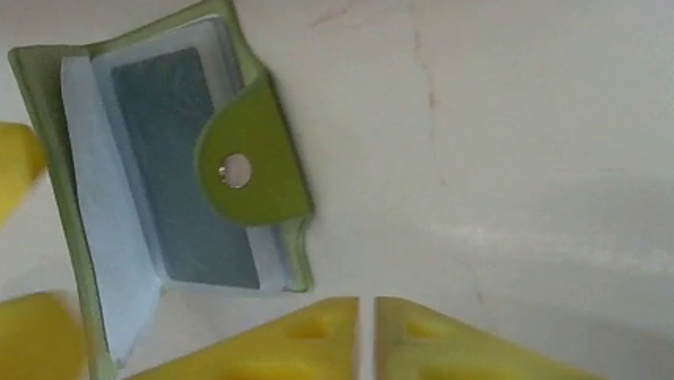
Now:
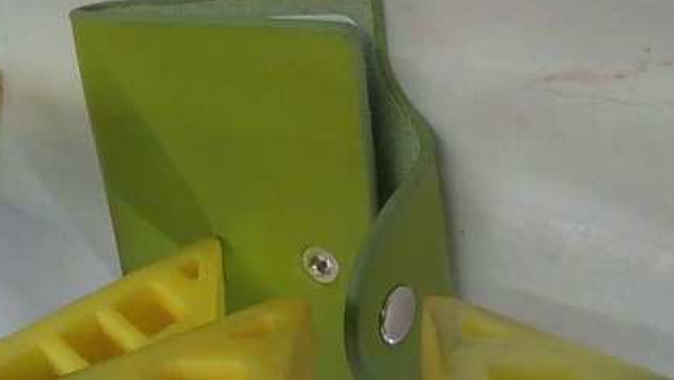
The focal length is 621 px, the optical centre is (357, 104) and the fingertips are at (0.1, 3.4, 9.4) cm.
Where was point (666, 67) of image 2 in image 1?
[361, 0]
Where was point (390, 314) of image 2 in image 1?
[230, 171]
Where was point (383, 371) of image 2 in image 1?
[233, 205]
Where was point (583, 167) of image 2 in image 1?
[342, 73]
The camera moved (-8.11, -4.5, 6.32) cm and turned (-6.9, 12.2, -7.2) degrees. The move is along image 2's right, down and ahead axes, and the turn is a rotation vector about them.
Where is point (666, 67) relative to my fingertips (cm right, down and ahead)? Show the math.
In image 1: (361, 0)
Lens distortion: small
Without the rotation = (361, 0) rotated by (6.9, -12.2, 7.2) degrees = (244, -89)
Disparity in x = 244 − 666 = -422 px
Pixels from centre = 244 − 357 = -113 px
Depth = (focal length × move right − pixels from centre × move ahead) / disparity = (621 × (-8.11) − (-113) × 6.32) / (-422) = (-5036.31 − (-714.16)) / (-422) = -4322.15 / (-422) = 10.2 cm
Right of the camera = (x − centre x) × depth / focal length = (666 − 357) × 10.2 / 621 = 5.1 cm
Down from the camera = (y − centre y) × depth / focal length = (67 − 104) × 10.2 / 621 = -0.6 cm
From the fingertips = (right, down, depth) − fingertips = (5.1, -0.6, 10.2) − (0.1, 3.4, 9.4) = (5.0, -4.0, 0.8) cm
Between the fingers? no
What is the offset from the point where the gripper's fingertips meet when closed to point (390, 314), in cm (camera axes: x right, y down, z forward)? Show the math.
In image 1: (230, 171)
Lens distortion: small
Without the rotation = (230, 171) rotated by (6.9, -12.2, 7.2) degrees = (81, 72)
Disparity in x = 81 − 390 = -309 px
Pixels from centre = 81 − 357 = -276 px
Depth = (focal length × move right − pixels from centre × move ahead) / disparity = (621 × (-8.11) − (-276) × 6.32) / (-309) = (-5036.31 − (-1744.32)) / (-309) = -3291.99 / (-309) = 10.7 cm
Right of the camera = (x − centre x) × depth / focal length = (390 − 357) × 10.7 / 621 = 0.6 cm
Down from the camera = (y − centre y) × depth / focal length = (314 − 104) × 10.7 / 621 = 3.6 cm
From the fingertips = (right, down, depth) − fingertips = (0.6, 3.6, 10.7) − (0.1, 3.4, 9.4) = (0.5, 0.2, 1.3) cm
Between the fingers? maybe
